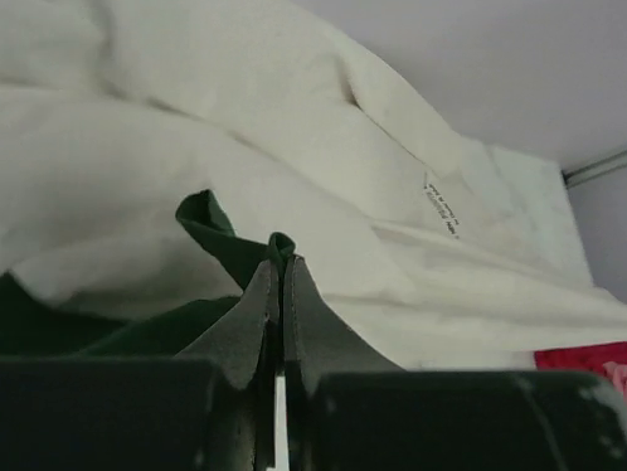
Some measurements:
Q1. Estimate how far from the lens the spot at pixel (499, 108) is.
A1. 65.0 centimetres

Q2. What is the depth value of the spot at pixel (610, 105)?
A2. 67.5 centimetres

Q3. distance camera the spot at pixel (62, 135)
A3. 35.1 centimetres

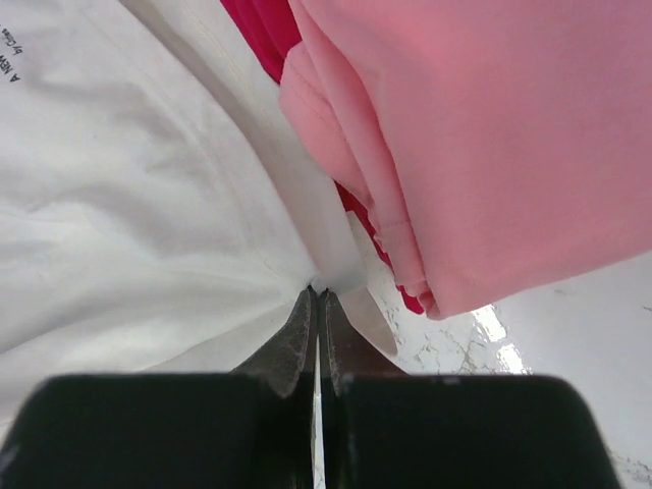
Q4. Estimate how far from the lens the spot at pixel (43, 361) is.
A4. 24.2 centimetres

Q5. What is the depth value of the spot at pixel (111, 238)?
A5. 22.9 centimetres

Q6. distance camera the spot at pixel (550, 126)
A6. 13.3 centimetres

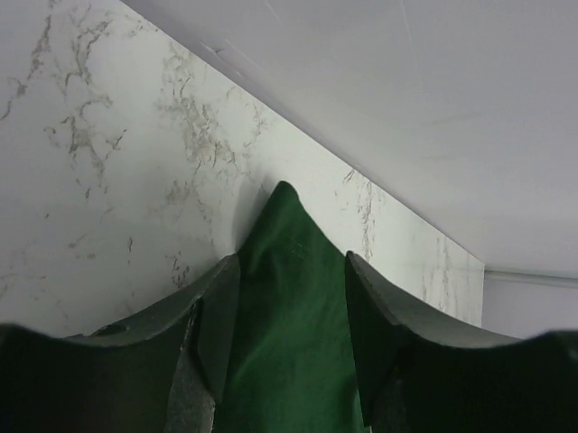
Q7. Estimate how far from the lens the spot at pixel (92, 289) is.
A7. 10.9 centimetres

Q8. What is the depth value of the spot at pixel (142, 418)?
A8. 6.2 centimetres

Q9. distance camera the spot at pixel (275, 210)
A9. 17.2 centimetres

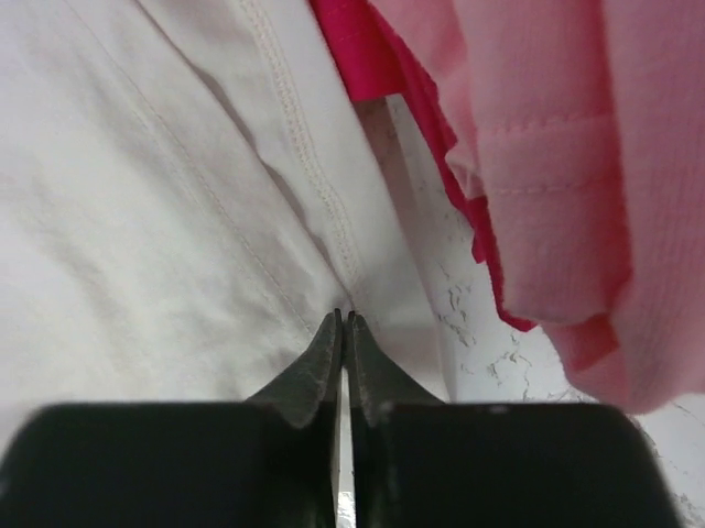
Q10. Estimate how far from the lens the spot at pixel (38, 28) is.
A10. 13.4 centimetres

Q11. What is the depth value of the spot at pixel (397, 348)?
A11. 14.8 centimetres

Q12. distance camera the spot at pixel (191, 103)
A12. 13.2 centimetres

